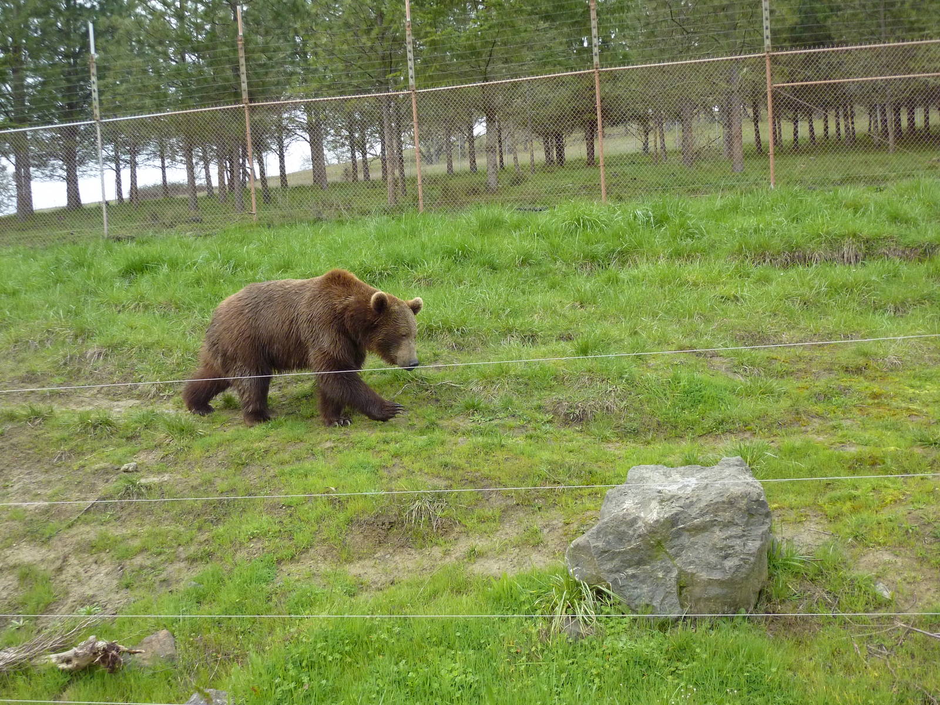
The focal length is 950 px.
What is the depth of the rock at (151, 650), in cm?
418.0
